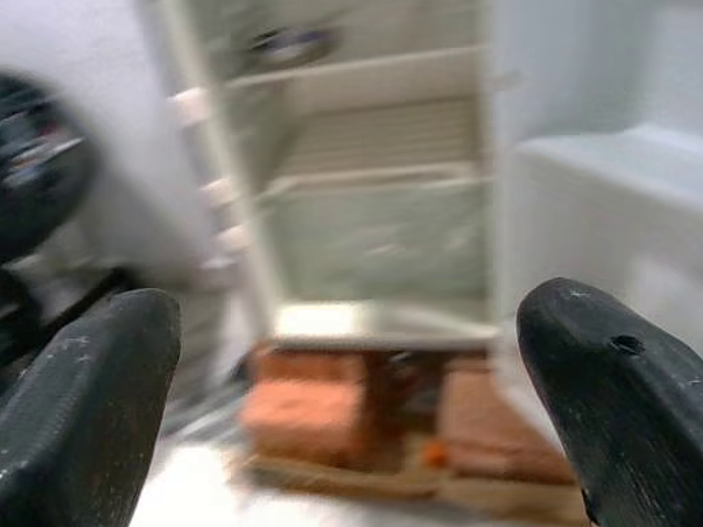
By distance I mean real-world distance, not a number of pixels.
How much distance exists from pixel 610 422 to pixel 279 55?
29.91 inches

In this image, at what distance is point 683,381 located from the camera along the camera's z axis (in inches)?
2.64

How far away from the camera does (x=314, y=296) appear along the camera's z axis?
95.3 centimetres

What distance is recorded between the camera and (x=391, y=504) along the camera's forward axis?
2.908 ft

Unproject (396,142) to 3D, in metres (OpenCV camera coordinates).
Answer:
(0.068, -0.185, 0.868)

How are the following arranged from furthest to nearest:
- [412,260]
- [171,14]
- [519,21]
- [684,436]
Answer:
1. [412,260]
2. [171,14]
3. [519,21]
4. [684,436]

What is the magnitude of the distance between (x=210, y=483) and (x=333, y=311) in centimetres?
39.1

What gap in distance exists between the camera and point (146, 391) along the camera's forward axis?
0.081 m

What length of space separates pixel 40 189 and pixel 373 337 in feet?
2.195

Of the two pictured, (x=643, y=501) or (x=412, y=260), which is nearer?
(x=643, y=501)

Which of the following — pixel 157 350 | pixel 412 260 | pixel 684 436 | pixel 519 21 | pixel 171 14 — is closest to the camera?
pixel 684 436

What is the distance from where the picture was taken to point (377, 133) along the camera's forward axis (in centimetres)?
89.7

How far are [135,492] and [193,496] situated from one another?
39.10 inches

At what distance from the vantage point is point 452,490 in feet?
2.777

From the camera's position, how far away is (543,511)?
2.743 ft

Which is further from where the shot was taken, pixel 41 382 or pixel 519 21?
pixel 519 21

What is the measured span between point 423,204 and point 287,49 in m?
0.289

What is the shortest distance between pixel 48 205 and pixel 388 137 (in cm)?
63.4

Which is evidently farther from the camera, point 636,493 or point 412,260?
point 412,260

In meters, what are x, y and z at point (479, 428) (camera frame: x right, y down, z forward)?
(0.187, 0.242, 0.816)

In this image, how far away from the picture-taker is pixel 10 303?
908mm

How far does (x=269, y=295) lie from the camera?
891 mm

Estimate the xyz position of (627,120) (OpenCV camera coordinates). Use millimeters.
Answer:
(227, -117, 475)
